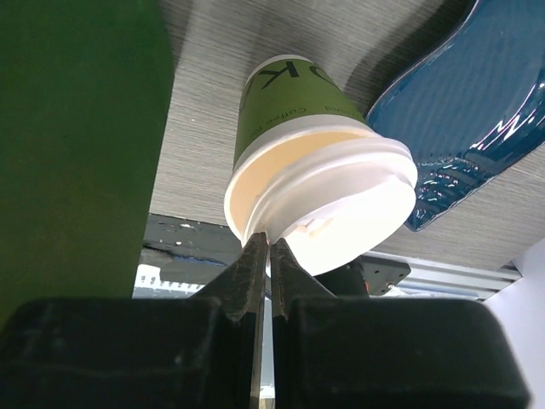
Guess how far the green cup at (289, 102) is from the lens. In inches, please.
6.2in.
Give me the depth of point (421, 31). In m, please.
0.218m.
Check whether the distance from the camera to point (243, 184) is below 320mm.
Yes.
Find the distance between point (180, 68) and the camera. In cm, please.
21.6cm.
